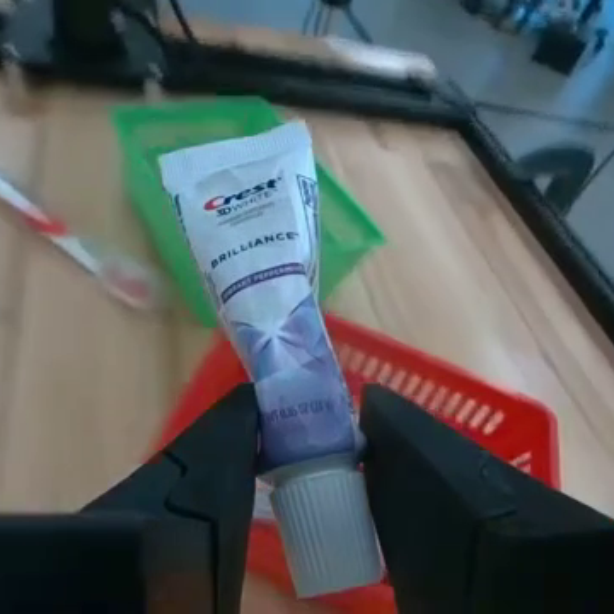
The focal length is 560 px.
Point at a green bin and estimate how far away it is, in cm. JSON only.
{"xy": [159, 128], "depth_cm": 35.6}
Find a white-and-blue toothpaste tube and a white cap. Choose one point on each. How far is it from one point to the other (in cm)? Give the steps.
White-and-blue toothpaste tube: at (239, 181), depth ≈ 11.6 cm
White cap: at (318, 495), depth ≈ 8.9 cm
Gap in the image plane ≈ 5.8 cm
Depth gap = 11.6 − 8.9 = 2.7 cm
Straight-line distance = √(gap in the image plane² + depth gap²) = √(5.8² + 2.7²) = 6.4 cm
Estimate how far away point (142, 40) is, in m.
0.483
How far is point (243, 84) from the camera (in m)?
0.490
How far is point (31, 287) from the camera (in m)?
0.298
